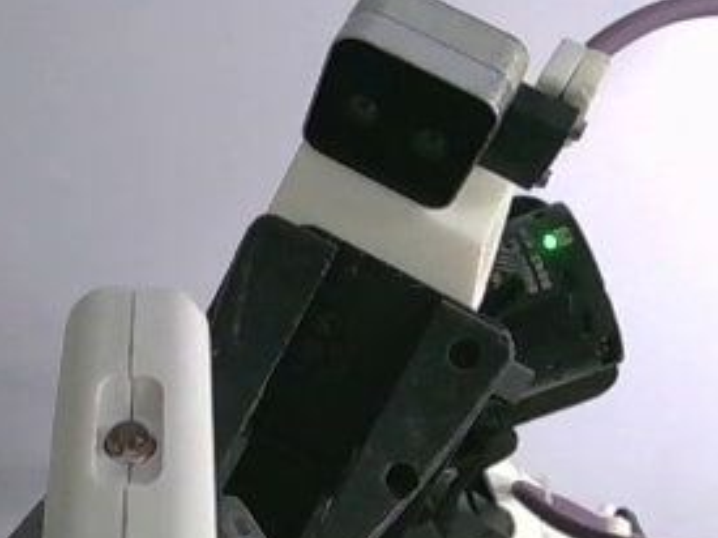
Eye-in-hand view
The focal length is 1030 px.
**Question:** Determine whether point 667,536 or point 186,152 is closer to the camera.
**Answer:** point 186,152

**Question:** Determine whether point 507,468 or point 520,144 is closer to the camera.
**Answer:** point 520,144

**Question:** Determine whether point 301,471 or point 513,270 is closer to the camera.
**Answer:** point 301,471

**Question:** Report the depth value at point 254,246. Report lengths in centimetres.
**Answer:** 24.3 cm

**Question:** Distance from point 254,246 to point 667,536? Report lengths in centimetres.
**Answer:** 81.3 cm

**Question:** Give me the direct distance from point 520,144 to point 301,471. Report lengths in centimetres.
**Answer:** 9.2 cm

